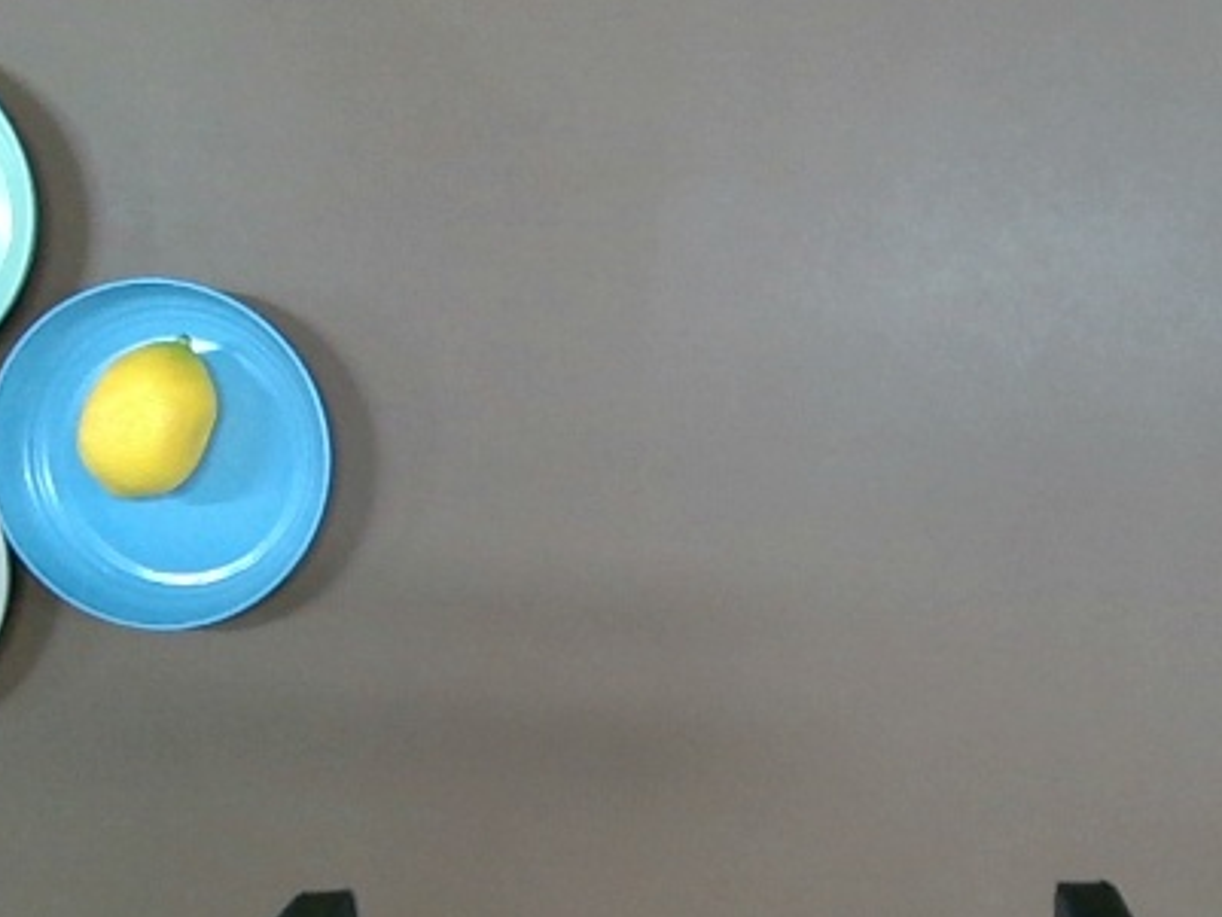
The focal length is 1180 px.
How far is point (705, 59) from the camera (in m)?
0.659
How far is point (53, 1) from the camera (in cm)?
66.2
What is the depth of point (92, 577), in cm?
66.4
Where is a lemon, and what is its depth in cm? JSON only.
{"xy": [147, 415], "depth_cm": 61.6}
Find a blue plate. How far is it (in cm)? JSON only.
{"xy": [242, 534], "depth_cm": 67.0}
